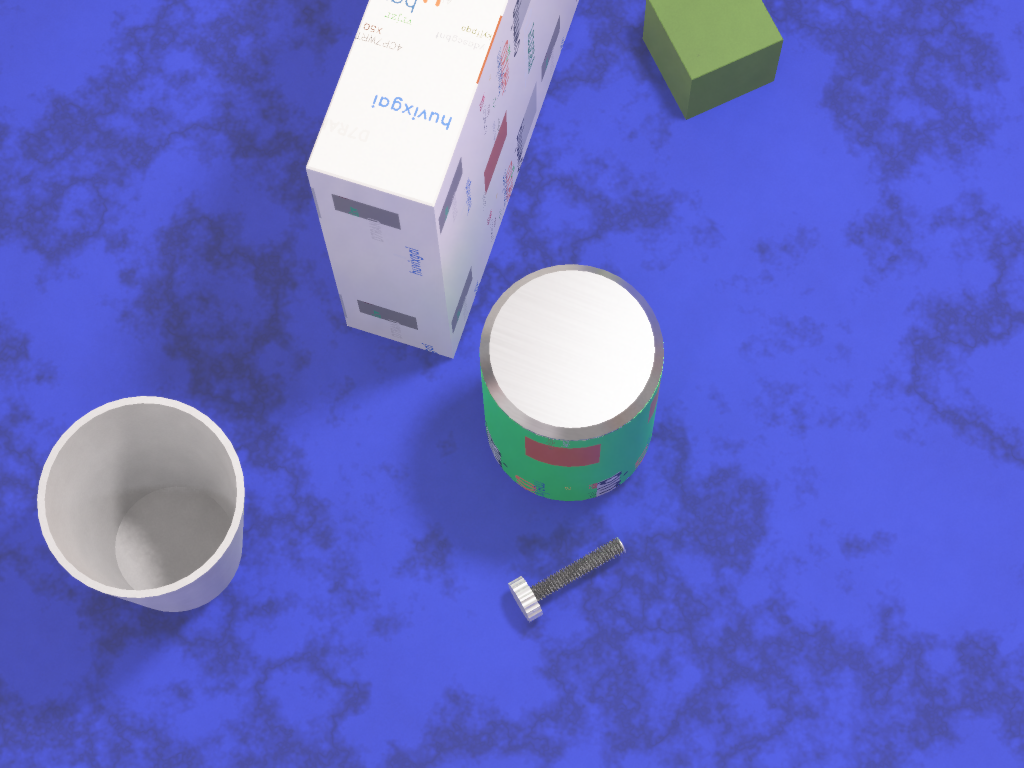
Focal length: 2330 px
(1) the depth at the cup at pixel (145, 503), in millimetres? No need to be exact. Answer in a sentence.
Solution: The cup at pixel (145, 503) sits about 1024 mm away.
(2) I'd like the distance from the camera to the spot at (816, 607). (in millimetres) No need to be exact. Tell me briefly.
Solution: Around 1011 mm.
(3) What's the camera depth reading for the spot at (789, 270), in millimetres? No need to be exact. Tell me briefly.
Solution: Somewhere near 1055 mm.
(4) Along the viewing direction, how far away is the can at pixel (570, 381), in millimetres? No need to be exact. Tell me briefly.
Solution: Roughly 927 mm.
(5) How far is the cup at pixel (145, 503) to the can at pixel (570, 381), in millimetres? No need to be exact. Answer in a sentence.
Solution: My estimate is 215 mm.
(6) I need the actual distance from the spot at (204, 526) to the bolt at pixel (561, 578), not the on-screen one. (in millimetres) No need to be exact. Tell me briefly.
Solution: Estimated: 158 mm.
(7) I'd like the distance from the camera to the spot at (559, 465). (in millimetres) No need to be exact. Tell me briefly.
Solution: Close to 963 mm.
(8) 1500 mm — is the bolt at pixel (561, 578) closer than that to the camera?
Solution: yes
